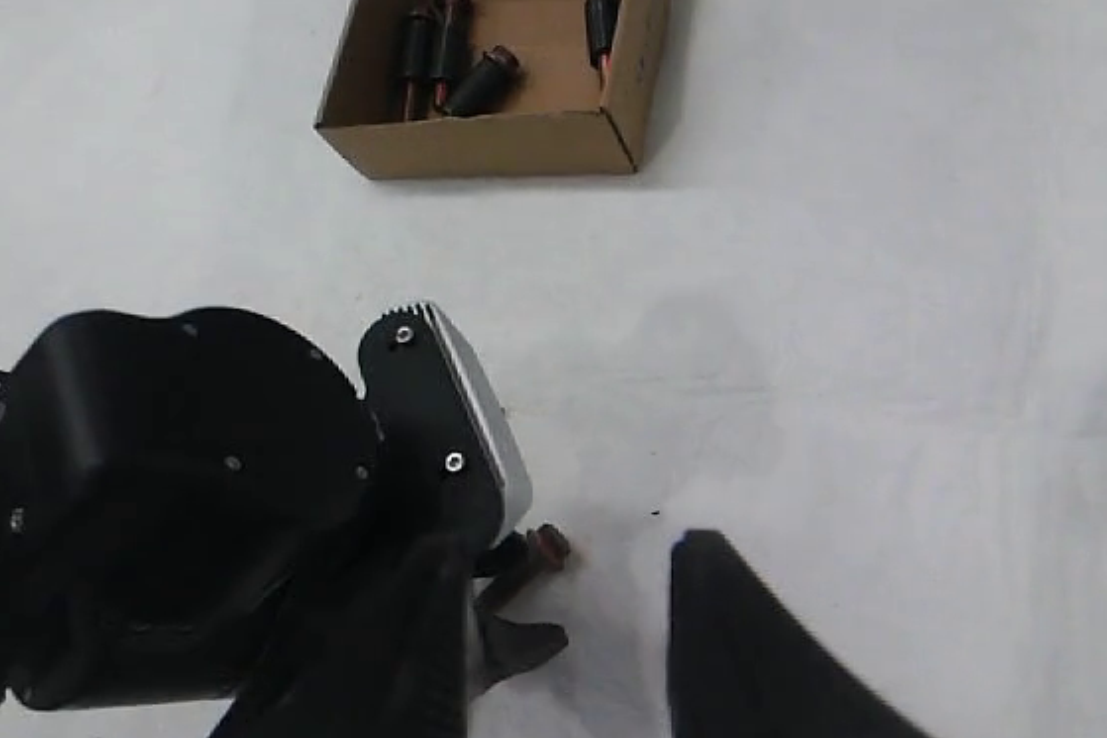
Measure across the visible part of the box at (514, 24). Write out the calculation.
True size ≈ 15.6 cm
Edge pixels: (345, 24), (666, 24)
Apparent size = 666 - 345 = 321 px
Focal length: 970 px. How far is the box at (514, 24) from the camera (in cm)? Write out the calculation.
Distance from the camera = focal length * true size / apparent size = 970 * 15.6 / 321 = 47.1 cm
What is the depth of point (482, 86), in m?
0.478
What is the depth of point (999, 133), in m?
0.401
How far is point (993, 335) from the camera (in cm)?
37.0
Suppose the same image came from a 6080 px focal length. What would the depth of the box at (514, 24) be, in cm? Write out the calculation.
Distance from the camera = focal length * true size / apparent size = 6080 * 15.6 / 321 = 295.5 cm
